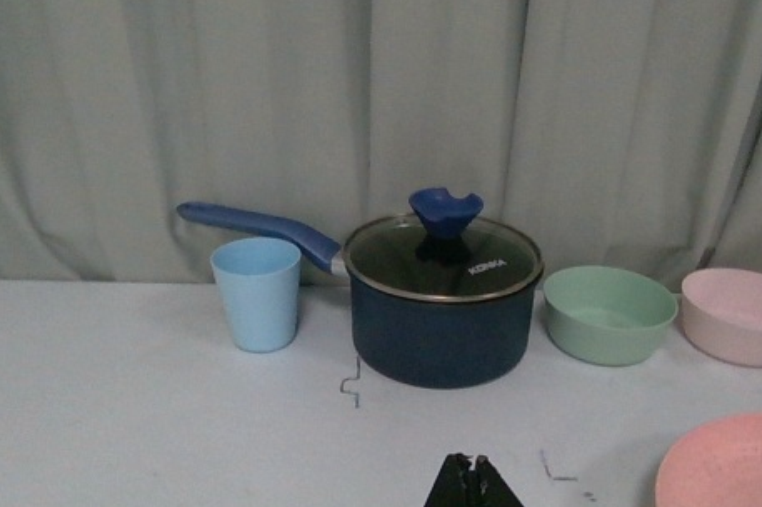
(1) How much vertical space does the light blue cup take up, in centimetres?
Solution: It's 8.6 centimetres tall.
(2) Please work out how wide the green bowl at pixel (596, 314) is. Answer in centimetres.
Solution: My estimate is 11.3 centimetres.
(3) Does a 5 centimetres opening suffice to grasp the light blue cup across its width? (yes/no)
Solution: no
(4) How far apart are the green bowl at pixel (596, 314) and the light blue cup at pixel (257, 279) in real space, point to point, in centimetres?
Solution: Somewhere around 32.9 centimetres.
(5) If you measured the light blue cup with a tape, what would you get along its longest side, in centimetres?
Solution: Around 10.2 centimetres, longest side.
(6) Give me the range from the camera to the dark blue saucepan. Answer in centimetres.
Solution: It's roughly 54.6 centimetres from the lens.
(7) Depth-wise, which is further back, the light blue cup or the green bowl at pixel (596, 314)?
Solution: The green bowl, I'd say.
